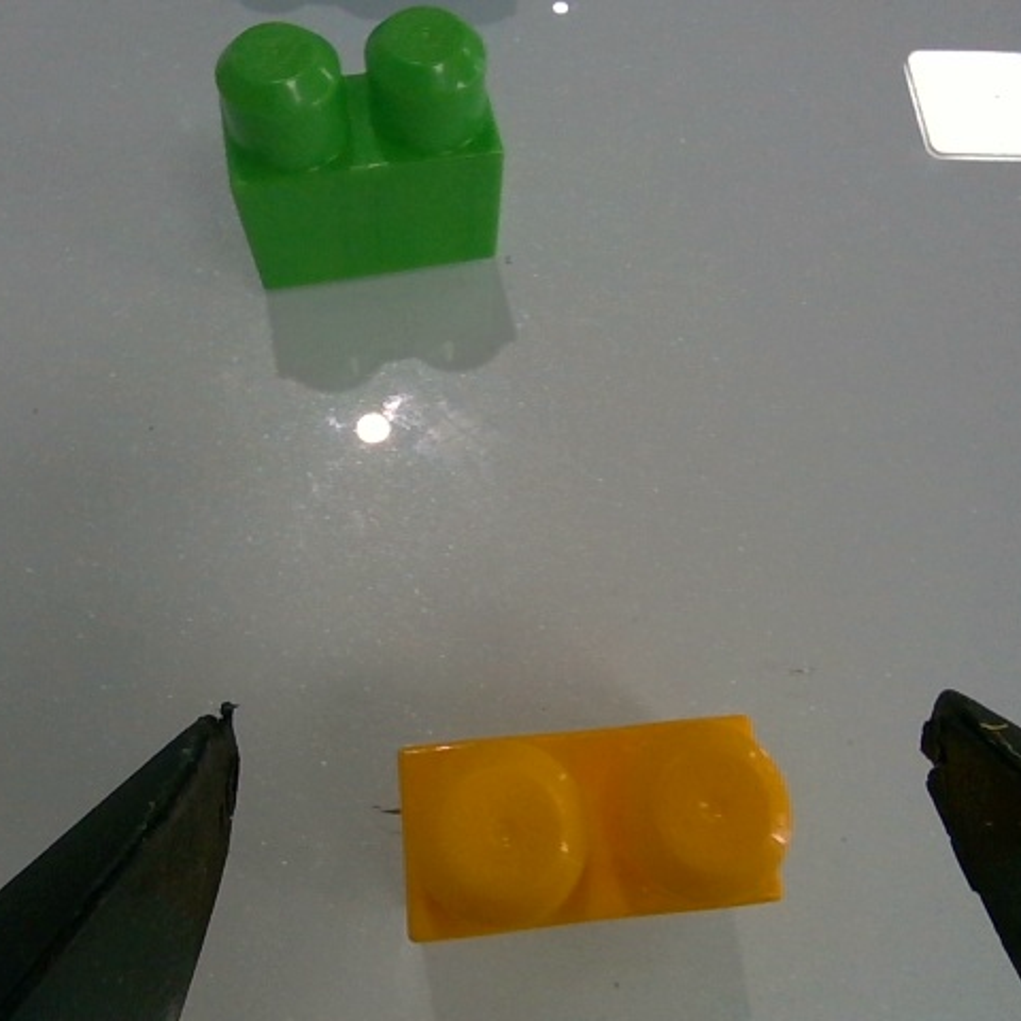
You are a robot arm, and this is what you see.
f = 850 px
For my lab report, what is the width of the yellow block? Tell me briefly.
Around 0.029 m across.
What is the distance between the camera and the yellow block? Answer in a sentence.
I'd say 0.134 m.
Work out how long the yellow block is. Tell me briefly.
About 0.058 m.
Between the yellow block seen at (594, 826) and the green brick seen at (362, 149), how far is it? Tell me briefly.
Estimated: 0.153 m.
